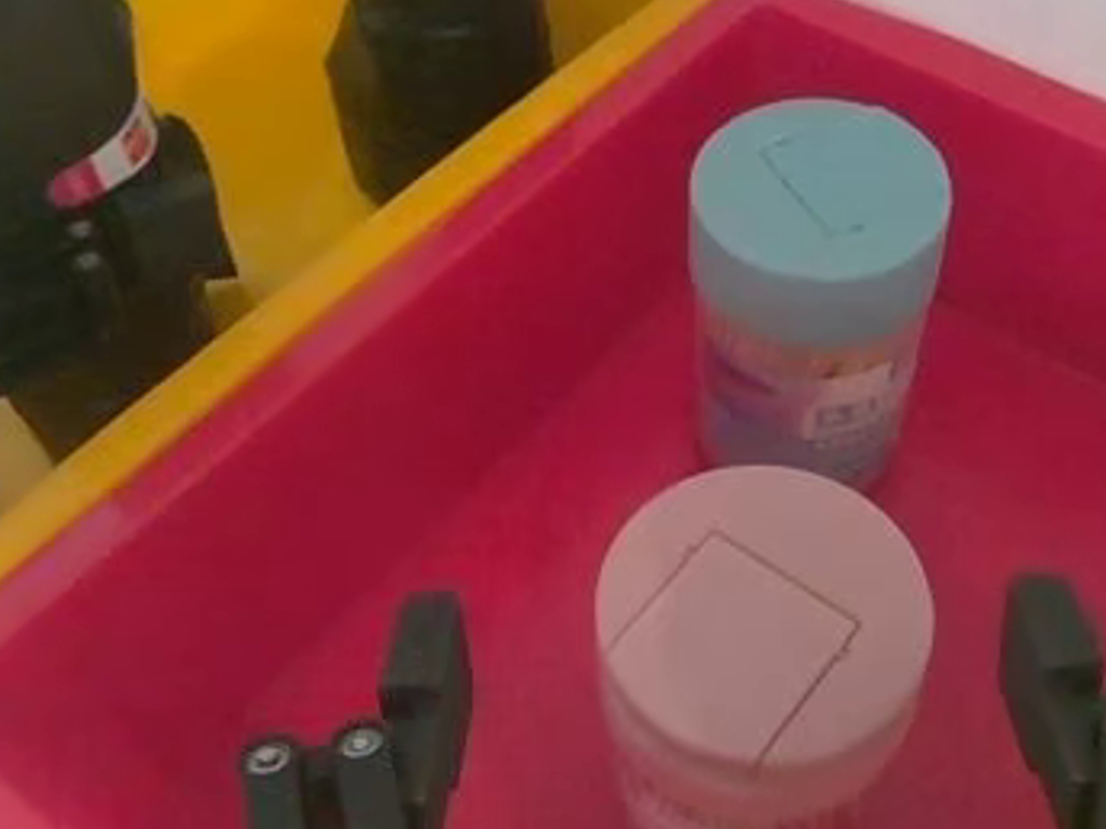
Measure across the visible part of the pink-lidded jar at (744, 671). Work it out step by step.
Real size ≈ 4.5 cm
Edge pixels: (599, 671), (927, 671)
Apparent size = 927 - 599 = 328 px
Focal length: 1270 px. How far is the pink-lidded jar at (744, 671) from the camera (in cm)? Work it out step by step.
Depth = focal length * real size / apparent size = 1270 * 4.5 / 328 = 17.4 cm
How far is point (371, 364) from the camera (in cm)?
23.8
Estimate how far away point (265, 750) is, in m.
0.145
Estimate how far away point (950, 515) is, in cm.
28.3
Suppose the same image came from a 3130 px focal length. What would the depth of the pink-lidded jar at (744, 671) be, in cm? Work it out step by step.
Depth = focal length * real size / apparent size = 3130 * 4.5 / 328 = 42.9 cm
